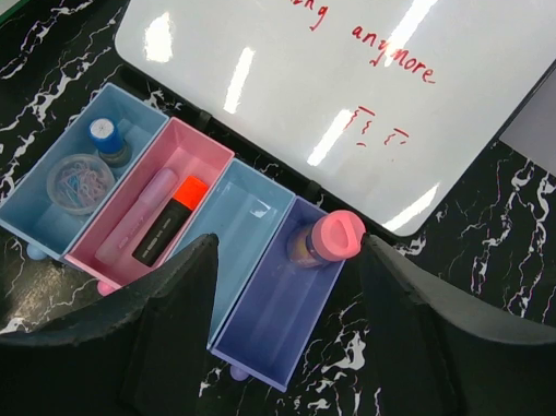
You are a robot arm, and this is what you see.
**How far left or right of the fingertips is the purple-blue translucent plastic bin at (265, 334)?
1: right by 0.024 m
2: left by 0.024 m**
2

**Where does the blue-capped bottle sit laterally compared with the fingertips?
1: left by 0.179 m
2: right by 0.179 m**
1

**Along the approach direction, how far is the purple-blue translucent plastic bin past the fingertips?
1: 0.048 m
2: 0.092 m**
2

**How far must the jaws travel forward to reach the level of the blue-capped bottle?
1: 0.147 m
2: 0.235 m
3: 0.093 m
4: 0.373 m**
2

